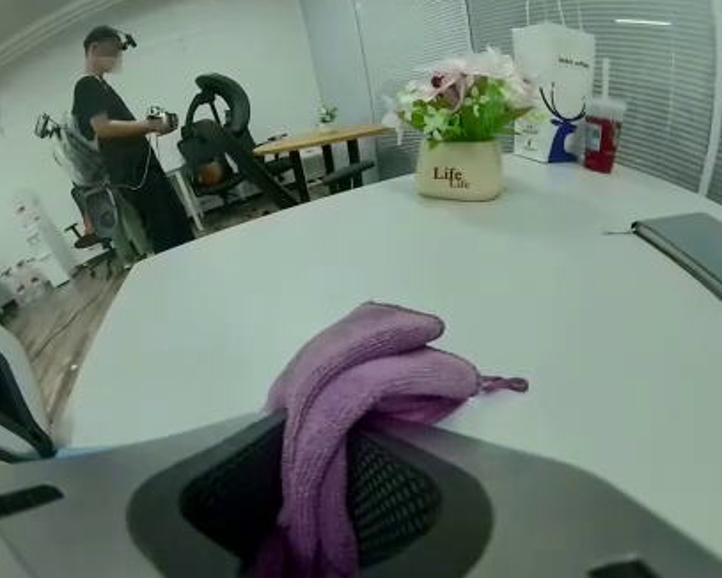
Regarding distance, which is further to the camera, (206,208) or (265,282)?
(206,208)

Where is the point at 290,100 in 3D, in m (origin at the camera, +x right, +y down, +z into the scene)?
(-0.795, -2.323, 2.781)

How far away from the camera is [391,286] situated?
0.733ft

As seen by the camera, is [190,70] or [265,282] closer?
[265,282]

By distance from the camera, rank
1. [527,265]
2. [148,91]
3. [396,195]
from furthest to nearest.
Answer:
1. [148,91]
2. [396,195]
3. [527,265]

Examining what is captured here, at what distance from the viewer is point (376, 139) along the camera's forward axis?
7.692 ft

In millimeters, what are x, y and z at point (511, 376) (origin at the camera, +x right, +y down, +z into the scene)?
(87, 49, 143)

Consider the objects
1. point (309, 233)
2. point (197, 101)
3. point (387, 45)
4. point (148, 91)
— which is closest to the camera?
point (309, 233)

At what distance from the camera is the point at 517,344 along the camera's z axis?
161mm

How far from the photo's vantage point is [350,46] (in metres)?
1.993

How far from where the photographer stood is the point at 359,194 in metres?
0.439

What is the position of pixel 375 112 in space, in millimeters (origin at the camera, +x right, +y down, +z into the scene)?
(171, -1579, 2166)

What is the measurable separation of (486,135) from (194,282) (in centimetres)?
41.4

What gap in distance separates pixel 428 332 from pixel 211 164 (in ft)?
11.061

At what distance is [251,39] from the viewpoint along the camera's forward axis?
2257 millimetres

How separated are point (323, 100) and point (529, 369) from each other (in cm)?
366.8

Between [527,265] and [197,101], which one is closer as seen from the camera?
[527,265]

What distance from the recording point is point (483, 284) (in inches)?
8.33

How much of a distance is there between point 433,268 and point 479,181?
18.5 cm

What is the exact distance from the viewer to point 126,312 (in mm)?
232

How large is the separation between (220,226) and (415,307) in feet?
10.289

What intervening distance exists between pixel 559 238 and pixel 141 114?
376.3cm

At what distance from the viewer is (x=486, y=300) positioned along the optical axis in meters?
0.197
